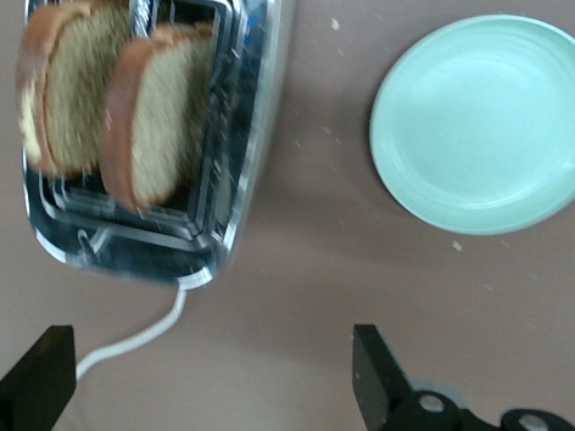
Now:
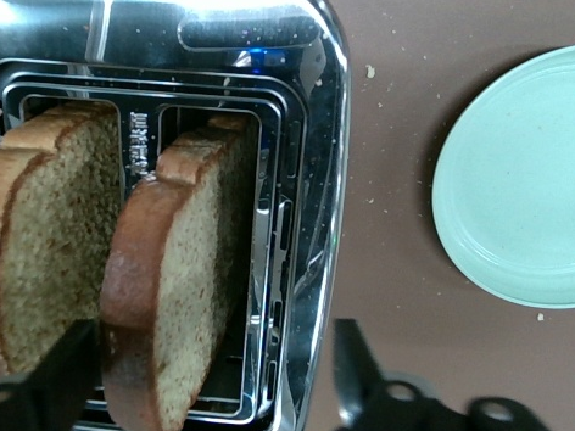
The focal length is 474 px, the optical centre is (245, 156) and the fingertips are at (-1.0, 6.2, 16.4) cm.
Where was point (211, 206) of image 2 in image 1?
[184, 69]
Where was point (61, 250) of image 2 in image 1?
[85, 85]
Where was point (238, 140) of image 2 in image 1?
[210, 38]
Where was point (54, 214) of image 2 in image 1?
[84, 58]
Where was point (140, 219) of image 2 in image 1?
[134, 51]
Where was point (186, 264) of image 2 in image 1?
[160, 92]
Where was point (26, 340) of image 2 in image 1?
[57, 128]
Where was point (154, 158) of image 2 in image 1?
[150, 31]
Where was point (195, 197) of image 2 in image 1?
[171, 53]
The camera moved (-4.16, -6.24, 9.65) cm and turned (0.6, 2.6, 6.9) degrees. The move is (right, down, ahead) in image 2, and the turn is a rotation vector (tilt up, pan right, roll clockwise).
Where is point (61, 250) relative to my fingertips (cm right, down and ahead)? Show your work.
Match in image 1: (85, 85)
Lens distortion: small
Corrected for the turn = (85, 85) rotated by (-0.6, -2.6, -6.9) degrees = (54, 110)
Disparity in y = 110 - 250 = -140 px
Pixels from centre = 110 - 156 = -46 px
Depth = (focal length * move down - pixels from centre * move ahead) / disparity = (474 * (-6.24) - (-46) * 9.65) / (-140) = (-2957.76 - (-443.9)) / (-140) = -2513.86 / (-140) = 18.0 cm
Right of the camera = (x - centre x) * depth / focal length = (61 - 245) * 18.0 / 474 = -7.0 cm
Down from the camera = (y - centre y) * depth / focal length = (250 - 156) * 18.0 / 474 = 3.6 cm
From the fingertips = (right, down, depth) - fingertips = (-7.0, 3.6, 18.0) - (-1.0, 6.2, 16.4) = (-6.0, -2.6, 1.6) cm
Would the fingertips close on that exact spot? no
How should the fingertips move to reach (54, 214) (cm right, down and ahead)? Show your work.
Match in image 1: (84, 58)
Lens distortion: small
Corrected for the turn = (84, 58) rotated by (-0.6, -2.6, -6.9) degrees = (49, 83)
Disparity in y = 83 - 214 = -131 px
Pixels from centre = 83 - 156 = -73 px
Depth = (focal length * move down - pixels from centre * move ahead) / disparity = (474 * (-6.24) - (-73) * 9.65) / (-131) = (-2957.76 - (-704.45)) / (-131) = -2253.31 / (-131) = 17.2 cm
Right of the camera = (x - centre x) * depth / focal length = (54 - 245) * 17.2 / 474 = -6.9 cm
Down from the camera = (y - centre y) * depth / focal length = (214 - 156) * 17.2 / 474 = 2.1 cm
From the fingertips = (right, down, depth) - fingertips = (-6.9, 2.1, 17.2) - (-1.0, 6.2, 16.4) = (-5.9, -4.1, 0.8) cm
Would the fingertips close on that exact spot? no
